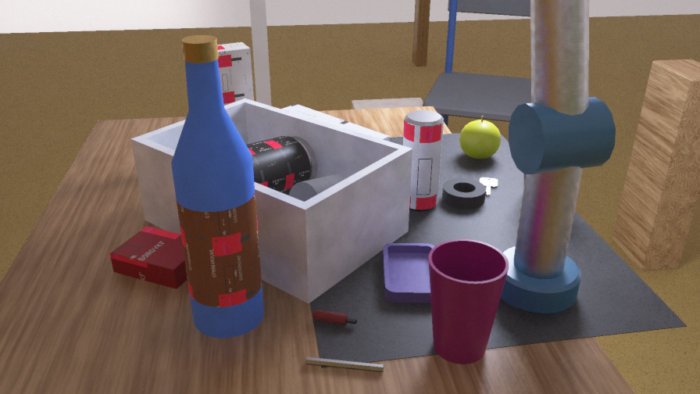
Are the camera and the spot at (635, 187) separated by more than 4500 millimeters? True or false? false
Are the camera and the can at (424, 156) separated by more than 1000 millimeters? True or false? false
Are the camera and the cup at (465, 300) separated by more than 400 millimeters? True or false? true
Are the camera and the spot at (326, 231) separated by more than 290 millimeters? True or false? true
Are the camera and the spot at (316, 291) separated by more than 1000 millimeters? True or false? false
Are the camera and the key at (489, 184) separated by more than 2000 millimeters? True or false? false
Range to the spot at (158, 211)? 847 millimeters
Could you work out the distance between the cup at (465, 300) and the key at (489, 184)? 416 millimeters
